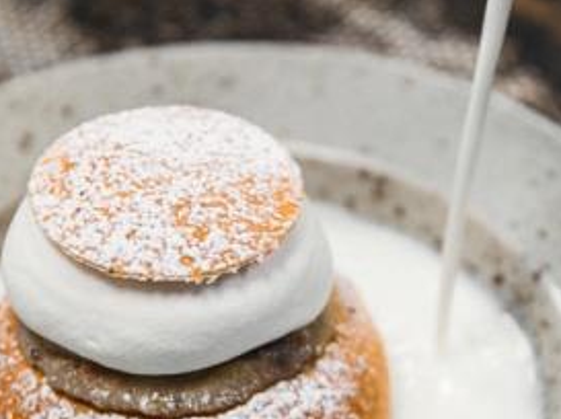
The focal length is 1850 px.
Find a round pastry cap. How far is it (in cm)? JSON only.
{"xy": [167, 194], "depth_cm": 40.0}
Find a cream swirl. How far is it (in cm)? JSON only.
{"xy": [163, 309], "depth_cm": 39.0}
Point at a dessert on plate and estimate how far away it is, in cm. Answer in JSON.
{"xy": [171, 346], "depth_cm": 39.2}
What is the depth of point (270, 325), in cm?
40.3
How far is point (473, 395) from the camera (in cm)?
45.5
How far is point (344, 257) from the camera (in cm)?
49.0
